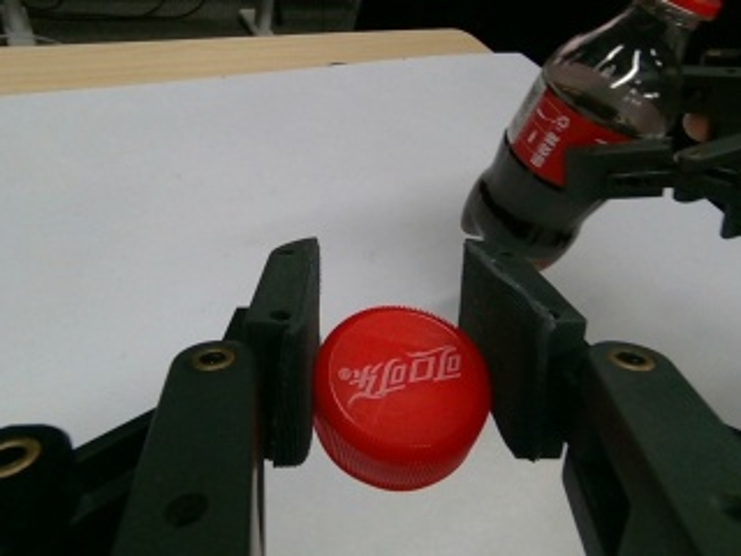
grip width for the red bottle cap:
3cm.
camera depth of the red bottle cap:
9cm.
